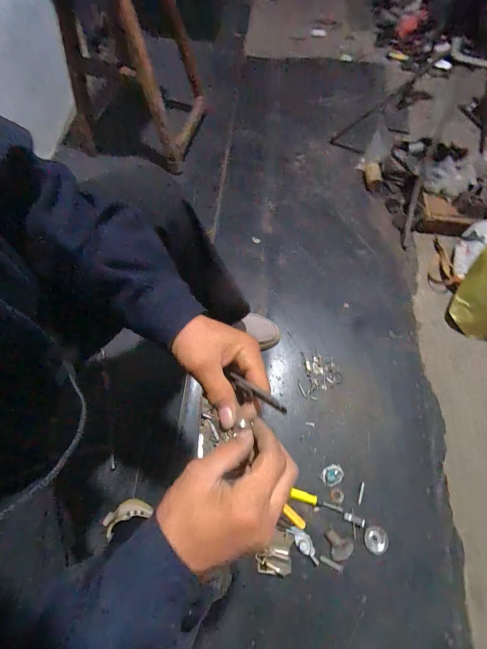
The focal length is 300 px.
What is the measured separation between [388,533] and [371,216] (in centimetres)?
81.9

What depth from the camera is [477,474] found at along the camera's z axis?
2.294 feet

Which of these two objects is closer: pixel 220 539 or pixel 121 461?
pixel 220 539

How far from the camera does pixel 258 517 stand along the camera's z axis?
201 mm

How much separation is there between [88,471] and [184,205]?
1.862 ft

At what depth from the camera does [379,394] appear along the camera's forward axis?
70.8 cm

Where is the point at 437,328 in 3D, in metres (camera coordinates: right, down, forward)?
(0.520, 0.010, 0.796)

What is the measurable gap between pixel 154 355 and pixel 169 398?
0.347ft

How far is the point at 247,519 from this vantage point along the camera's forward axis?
0.20 m

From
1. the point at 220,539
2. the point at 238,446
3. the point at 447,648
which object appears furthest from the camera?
the point at 447,648

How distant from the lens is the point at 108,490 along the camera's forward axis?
0.61 meters

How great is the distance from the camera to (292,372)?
72.1cm

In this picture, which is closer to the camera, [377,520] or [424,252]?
[377,520]

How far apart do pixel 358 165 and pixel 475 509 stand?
97.8 centimetres

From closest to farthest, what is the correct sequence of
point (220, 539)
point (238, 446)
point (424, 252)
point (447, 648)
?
point (220, 539)
point (238, 446)
point (447, 648)
point (424, 252)

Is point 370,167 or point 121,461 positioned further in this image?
point 370,167

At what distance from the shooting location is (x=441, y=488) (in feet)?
2.10

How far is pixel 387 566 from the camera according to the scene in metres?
0.61

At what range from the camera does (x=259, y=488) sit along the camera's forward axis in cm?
21.0

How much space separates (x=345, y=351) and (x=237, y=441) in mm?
601

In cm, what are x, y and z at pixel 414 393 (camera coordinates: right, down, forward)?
(40.4, 16.3, 70.1)

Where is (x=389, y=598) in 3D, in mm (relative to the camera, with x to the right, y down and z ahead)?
(289, 542, 589)

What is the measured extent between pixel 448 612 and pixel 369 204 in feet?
3.17
